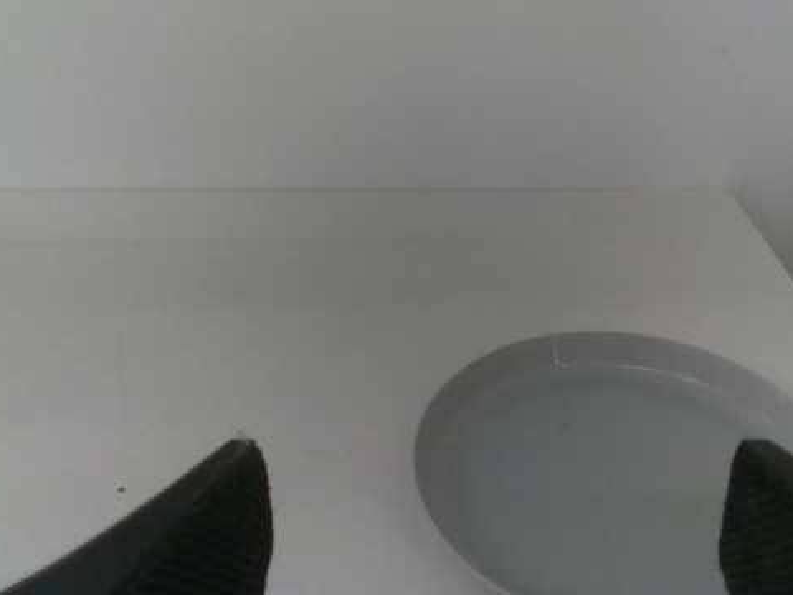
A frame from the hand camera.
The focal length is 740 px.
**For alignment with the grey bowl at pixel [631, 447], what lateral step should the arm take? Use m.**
Right: 0.078 m

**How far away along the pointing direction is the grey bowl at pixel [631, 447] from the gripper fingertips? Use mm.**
213 mm

